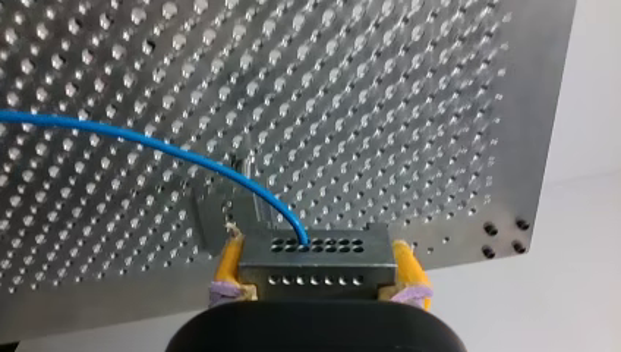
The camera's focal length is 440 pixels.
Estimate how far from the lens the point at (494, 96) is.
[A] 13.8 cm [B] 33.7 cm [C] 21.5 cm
B
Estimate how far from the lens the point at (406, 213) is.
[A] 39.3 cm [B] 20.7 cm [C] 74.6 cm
A
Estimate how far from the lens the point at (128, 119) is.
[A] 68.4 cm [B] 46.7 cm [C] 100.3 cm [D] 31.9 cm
D
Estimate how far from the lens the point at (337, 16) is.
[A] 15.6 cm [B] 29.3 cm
B
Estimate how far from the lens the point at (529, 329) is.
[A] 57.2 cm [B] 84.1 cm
B
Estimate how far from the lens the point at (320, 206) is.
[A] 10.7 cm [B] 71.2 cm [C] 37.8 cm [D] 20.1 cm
C
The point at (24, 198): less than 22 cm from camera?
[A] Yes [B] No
B
